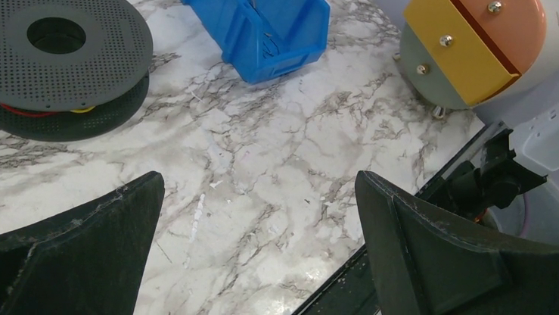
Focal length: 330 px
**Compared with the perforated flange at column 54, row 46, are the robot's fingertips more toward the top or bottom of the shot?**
Bottom

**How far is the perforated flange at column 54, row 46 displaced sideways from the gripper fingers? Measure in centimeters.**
25cm to the left

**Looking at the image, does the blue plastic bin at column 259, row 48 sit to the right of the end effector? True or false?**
False

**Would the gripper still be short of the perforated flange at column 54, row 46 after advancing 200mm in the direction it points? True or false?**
True

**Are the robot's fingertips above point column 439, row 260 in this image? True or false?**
True

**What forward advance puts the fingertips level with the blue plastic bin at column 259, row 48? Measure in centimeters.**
~30cm

